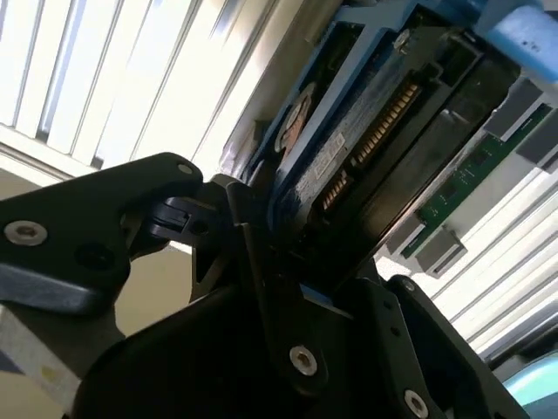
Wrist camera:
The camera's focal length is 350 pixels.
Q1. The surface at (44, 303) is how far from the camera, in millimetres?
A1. 62 mm

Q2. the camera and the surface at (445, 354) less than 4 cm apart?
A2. No

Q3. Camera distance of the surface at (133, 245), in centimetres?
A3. 9.9 cm

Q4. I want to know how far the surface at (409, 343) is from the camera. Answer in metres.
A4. 0.087 m

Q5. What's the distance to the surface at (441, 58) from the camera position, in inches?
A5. 3.3 in

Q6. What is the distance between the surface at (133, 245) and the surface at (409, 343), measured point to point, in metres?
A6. 0.079 m

